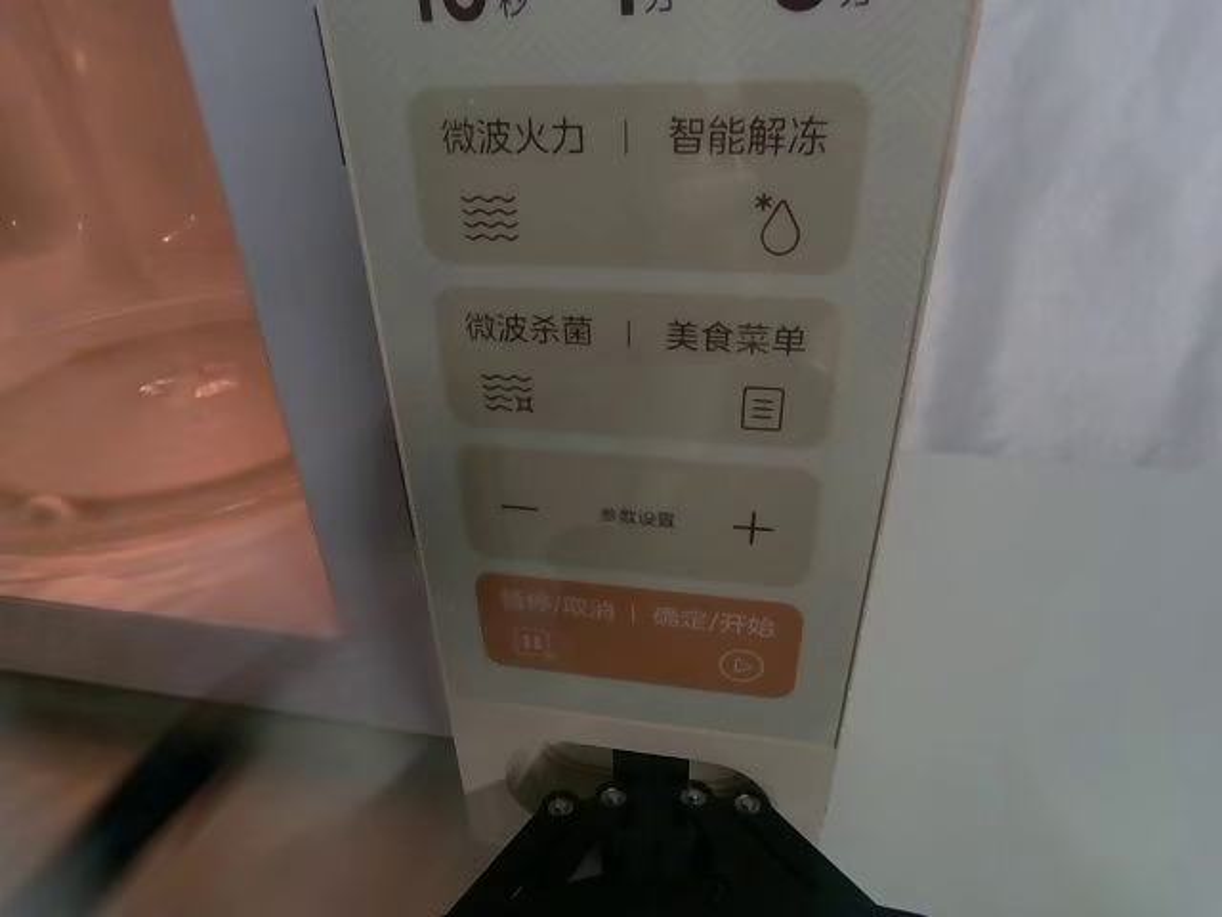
<question>the depth at the control panel?
[1] 6.5 cm
[2] 11.0 cm
[3] 2.3 cm
[4] 3.8 cm</question>
<answer>[2]</answer>
<question>the depth at the button?
[1] 13.4 cm
[2] 28.4 cm</question>
<answer>[1]</answer>
<question>the depth at the orange key?
[1] 82.9 cm
[2] 13.7 cm
[3] 24.9 cm
[4] 45.5 cm</question>
<answer>[2]</answer>
<question>What size is the orange key along its longest edge?
[1] 10.2 cm
[2] 5.8 cm</question>
<answer>[2]</answer>
<question>distance the button seen at (715, 648) and the orange key seen at (640, 640)</question>
<answer>1.3 cm</answer>
